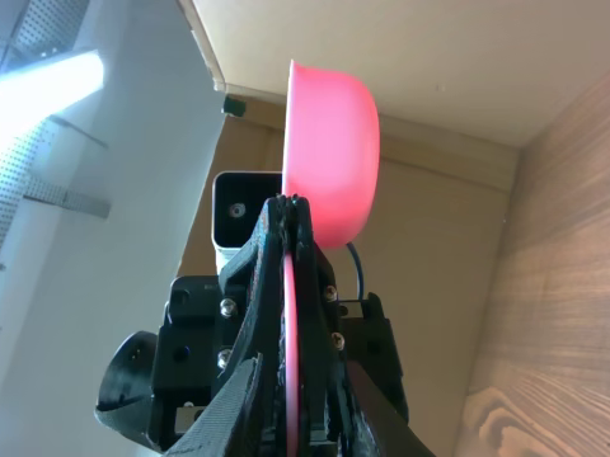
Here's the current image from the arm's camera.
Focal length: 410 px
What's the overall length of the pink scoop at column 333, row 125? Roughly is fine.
Approximately 6 centimetres.
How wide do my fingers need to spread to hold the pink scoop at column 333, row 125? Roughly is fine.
Looks like 3 centimetres.
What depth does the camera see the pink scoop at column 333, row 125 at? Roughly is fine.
The camera is 14 centimetres from the pink scoop at column 333, row 125.
